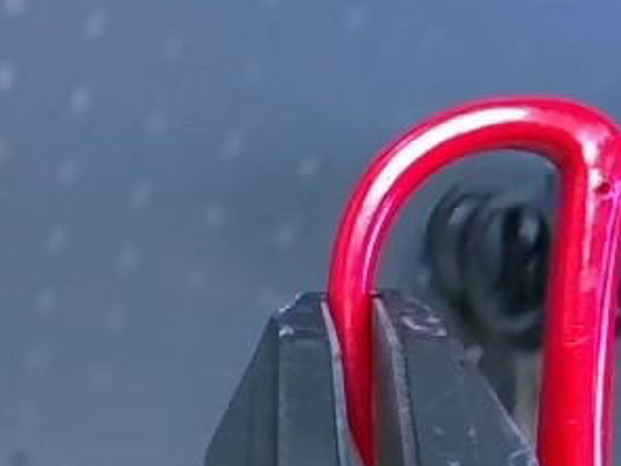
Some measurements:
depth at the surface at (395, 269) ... 268 mm
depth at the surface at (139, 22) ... 243 mm
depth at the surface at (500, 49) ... 242 mm
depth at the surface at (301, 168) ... 258 mm
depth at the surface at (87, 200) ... 265 mm
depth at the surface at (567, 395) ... 112 mm
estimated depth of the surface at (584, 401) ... 111 mm
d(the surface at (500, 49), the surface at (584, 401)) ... 152 mm
